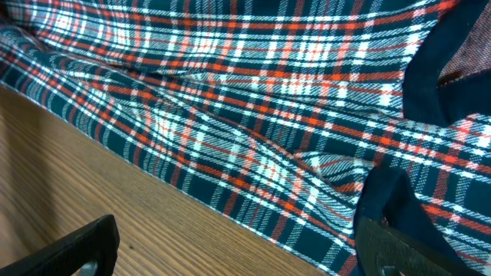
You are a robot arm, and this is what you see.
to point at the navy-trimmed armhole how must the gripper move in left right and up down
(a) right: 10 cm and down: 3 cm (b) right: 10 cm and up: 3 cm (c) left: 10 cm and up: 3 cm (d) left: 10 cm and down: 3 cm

b

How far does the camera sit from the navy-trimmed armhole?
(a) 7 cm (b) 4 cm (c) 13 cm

c

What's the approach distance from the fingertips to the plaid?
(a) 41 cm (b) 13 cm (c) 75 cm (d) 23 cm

b

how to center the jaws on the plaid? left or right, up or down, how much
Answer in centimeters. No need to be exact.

left: 0 cm and up: 2 cm

